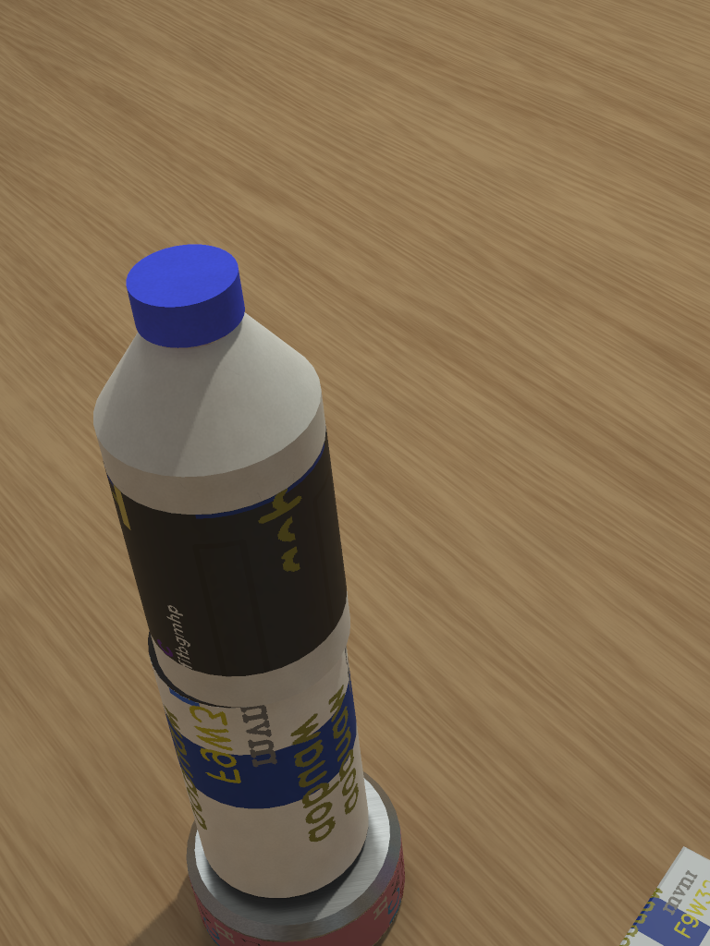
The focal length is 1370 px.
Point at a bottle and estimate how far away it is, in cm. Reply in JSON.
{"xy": [223, 487], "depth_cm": 36.9}
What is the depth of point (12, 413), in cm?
81.4
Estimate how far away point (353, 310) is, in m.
0.864
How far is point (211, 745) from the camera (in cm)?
45.3
